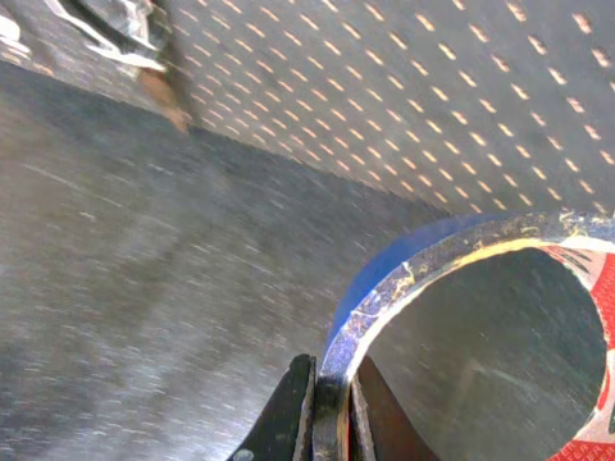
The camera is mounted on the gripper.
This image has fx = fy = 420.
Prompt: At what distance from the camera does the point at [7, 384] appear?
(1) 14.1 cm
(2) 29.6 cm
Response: 2

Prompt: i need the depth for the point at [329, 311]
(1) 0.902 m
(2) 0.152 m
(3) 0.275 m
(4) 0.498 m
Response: 3

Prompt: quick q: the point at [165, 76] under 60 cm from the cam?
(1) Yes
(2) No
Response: 1

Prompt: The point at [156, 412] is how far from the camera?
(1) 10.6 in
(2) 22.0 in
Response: 1

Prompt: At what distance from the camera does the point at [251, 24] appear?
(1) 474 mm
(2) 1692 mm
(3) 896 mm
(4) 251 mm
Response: 4

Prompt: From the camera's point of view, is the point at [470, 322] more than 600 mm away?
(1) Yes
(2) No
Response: 2

